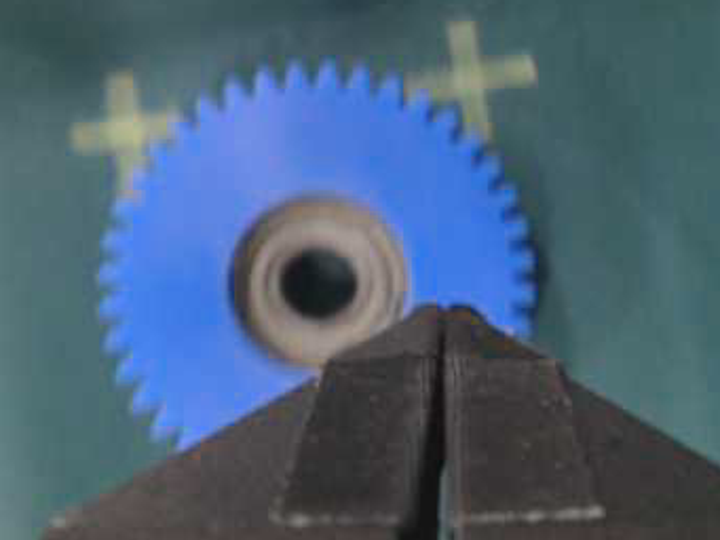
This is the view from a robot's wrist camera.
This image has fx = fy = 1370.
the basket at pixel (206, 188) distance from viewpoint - no basket in this image
